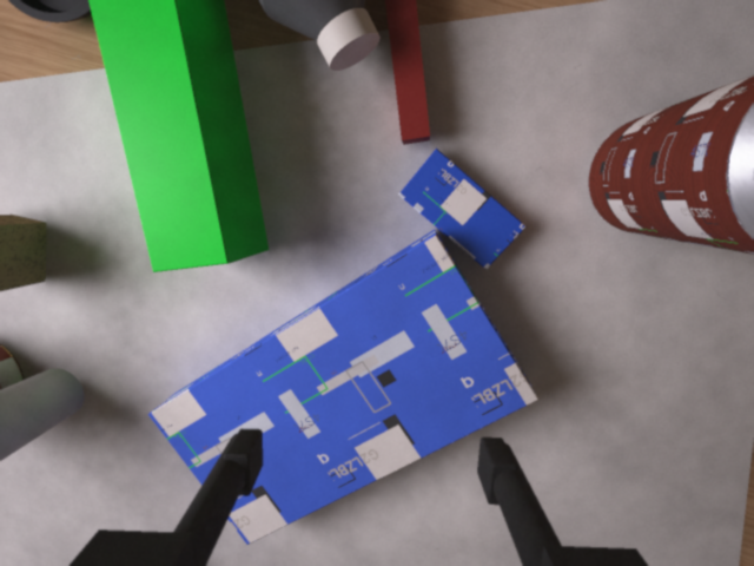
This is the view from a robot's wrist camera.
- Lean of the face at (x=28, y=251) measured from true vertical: 0°
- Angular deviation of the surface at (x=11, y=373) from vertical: 0°
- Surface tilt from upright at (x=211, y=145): 1°
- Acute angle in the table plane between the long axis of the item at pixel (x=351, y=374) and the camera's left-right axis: 33°
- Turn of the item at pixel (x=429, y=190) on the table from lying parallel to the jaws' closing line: 38°
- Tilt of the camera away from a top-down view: 14°
